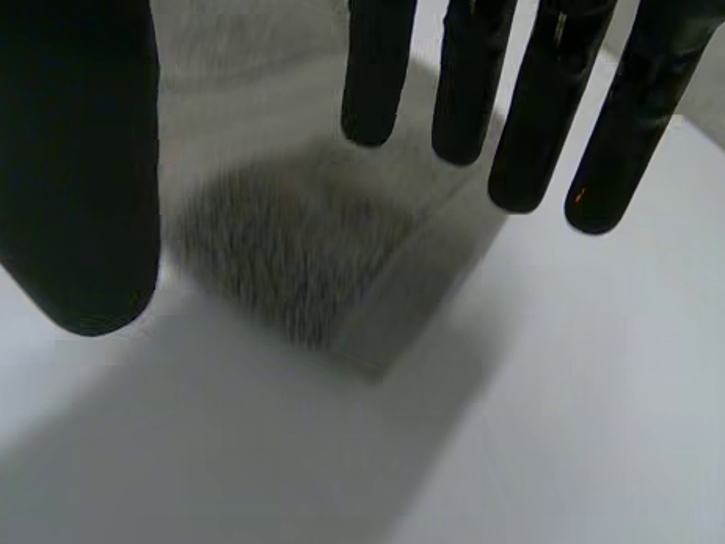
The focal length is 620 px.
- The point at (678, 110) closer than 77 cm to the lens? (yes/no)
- yes
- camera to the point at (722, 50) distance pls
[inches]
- 20.9 in
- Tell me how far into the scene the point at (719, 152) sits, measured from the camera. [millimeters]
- 544 mm
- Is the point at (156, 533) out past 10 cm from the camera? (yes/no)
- yes
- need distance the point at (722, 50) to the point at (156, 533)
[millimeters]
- 589 mm
